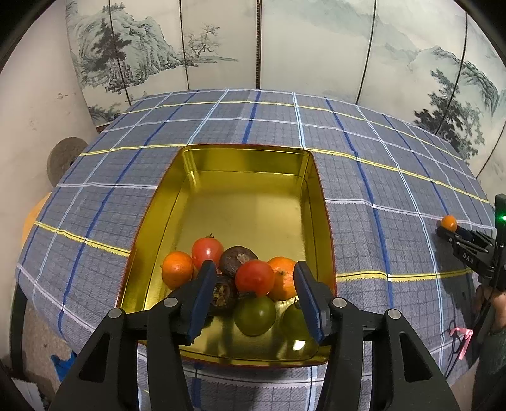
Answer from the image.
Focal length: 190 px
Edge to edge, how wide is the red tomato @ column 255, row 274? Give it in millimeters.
29
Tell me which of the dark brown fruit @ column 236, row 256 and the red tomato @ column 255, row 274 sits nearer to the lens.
red tomato
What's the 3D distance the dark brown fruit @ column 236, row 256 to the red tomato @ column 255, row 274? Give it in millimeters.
37
